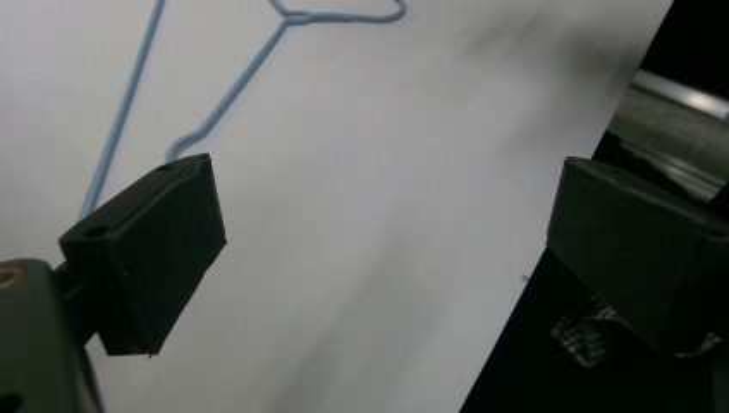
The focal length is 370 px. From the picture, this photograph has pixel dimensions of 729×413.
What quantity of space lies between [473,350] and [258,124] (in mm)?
170

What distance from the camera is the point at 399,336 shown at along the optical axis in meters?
0.158

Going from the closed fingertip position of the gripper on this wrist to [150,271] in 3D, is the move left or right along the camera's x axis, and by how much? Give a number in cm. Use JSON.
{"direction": "left", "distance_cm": 4.4}

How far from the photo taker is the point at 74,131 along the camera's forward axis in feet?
0.705

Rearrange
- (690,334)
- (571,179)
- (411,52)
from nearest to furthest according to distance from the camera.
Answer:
(690,334) < (571,179) < (411,52)

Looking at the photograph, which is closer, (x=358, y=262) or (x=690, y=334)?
(x=690, y=334)

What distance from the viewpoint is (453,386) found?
149 mm

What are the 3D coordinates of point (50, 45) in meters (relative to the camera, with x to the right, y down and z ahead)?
(-0.219, -0.113, 0.259)

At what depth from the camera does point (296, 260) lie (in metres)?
0.176

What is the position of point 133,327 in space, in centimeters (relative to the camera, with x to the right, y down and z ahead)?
(-4.1, 2.1, 6.5)

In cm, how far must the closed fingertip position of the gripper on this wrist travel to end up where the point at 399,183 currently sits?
10.0

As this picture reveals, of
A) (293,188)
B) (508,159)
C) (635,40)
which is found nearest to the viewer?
(293,188)

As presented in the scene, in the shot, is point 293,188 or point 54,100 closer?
point 293,188

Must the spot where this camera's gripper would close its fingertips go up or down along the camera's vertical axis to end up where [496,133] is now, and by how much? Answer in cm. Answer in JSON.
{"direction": "up", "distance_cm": 4.1}

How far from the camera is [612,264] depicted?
0.247 ft

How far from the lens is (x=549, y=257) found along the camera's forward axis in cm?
18.5

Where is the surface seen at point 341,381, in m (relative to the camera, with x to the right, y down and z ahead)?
(-0.009, 0.069, 0.147)

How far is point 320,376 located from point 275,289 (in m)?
0.042

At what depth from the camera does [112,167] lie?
0.660ft

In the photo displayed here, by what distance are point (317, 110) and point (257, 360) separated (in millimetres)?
150

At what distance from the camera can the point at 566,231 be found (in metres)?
0.088

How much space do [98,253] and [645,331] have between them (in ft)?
0.316

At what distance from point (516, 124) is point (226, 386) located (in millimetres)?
216

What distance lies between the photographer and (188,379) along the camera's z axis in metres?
0.144

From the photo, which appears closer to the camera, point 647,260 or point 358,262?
point 647,260

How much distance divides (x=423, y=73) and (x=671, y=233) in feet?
0.733

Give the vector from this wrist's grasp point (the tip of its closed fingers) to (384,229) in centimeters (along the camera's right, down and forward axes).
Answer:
(0.5, 1.6, 8.1)
